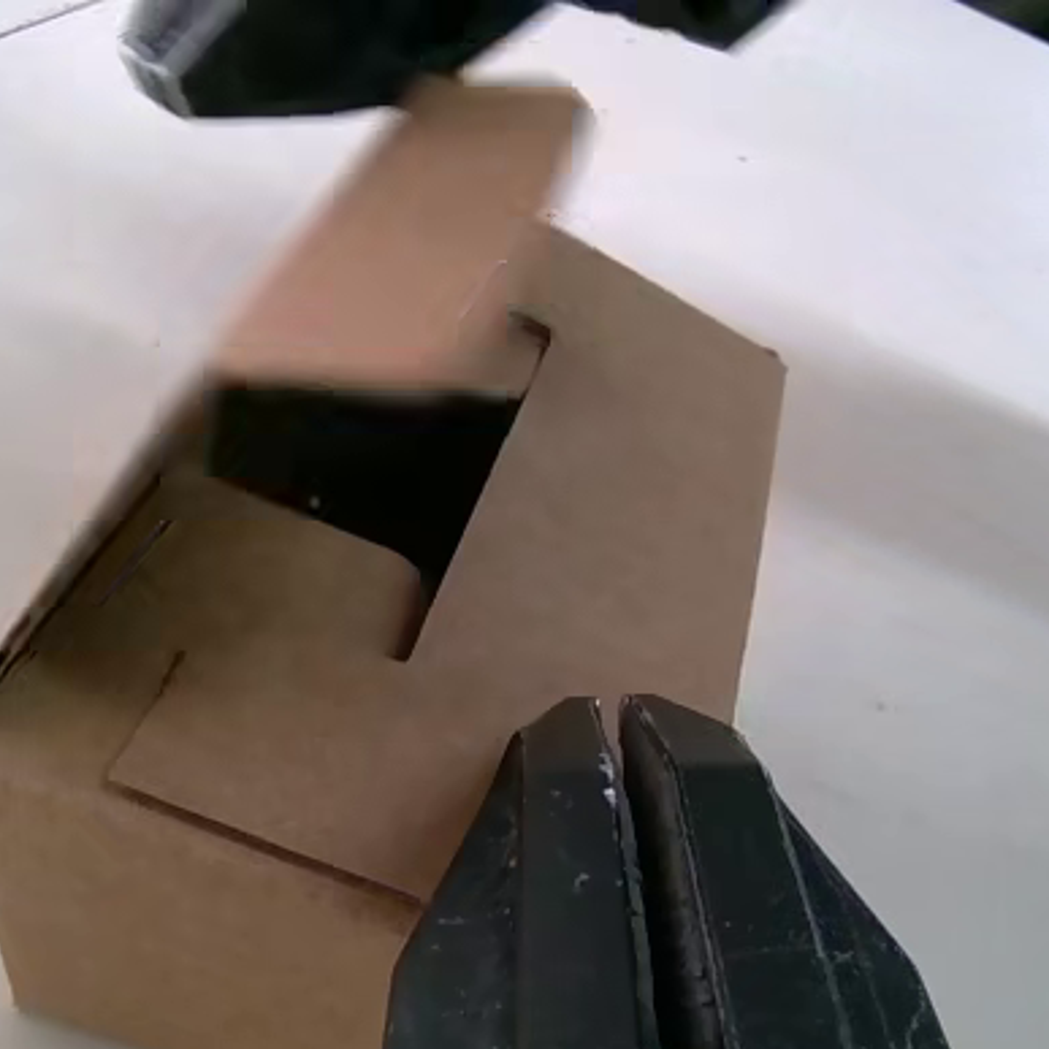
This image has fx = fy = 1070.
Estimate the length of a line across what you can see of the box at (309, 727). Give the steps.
Physical size ~ 12.2 cm
Edges: (70, 1023), (663, 293)
Size in pixels = sqrt((663 - 70)**2 + (1023 - 293)**2) = 941 px
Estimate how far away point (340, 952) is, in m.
0.09
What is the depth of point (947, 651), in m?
0.23
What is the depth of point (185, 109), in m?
0.10
